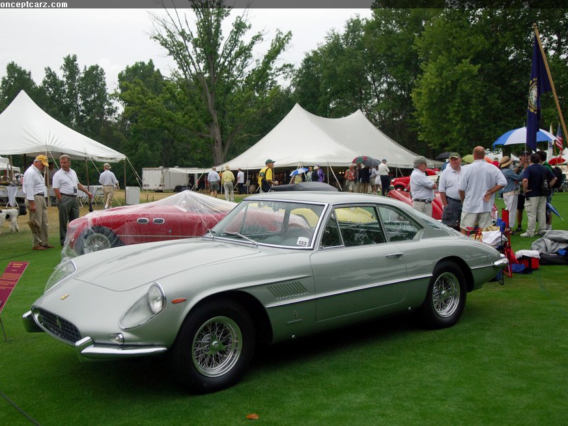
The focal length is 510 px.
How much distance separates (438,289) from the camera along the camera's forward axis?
5.14 metres

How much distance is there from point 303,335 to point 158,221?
4.83 metres

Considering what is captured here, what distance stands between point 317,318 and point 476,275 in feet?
6.98

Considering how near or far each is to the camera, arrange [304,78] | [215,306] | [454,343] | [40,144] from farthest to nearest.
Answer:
1. [304,78]
2. [40,144]
3. [454,343]
4. [215,306]

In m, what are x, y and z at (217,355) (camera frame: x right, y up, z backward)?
(-0.48, -1.04, -3.71)

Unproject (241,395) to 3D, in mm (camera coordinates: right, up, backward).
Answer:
(-298, -1297, -3613)

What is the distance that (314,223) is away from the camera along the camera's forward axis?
4466 mm

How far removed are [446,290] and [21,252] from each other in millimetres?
8957

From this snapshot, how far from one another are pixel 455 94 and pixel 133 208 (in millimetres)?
25790

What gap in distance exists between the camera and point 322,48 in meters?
52.7

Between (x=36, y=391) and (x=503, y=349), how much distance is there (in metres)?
3.83

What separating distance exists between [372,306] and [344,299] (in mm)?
369

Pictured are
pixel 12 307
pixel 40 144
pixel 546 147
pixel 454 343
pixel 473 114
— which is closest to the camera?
pixel 454 343

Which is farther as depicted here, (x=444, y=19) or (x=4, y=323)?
(x=444, y=19)

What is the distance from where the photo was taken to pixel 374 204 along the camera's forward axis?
496 centimetres

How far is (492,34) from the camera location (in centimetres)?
2925

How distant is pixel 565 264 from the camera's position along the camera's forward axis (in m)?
8.17

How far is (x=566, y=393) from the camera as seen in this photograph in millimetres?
3560

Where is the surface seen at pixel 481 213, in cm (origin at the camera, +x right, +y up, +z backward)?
(301, -1, -775)

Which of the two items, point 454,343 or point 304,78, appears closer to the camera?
point 454,343

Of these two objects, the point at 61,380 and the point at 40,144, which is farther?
the point at 40,144

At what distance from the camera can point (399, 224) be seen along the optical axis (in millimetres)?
5073

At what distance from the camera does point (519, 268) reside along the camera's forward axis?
303 inches
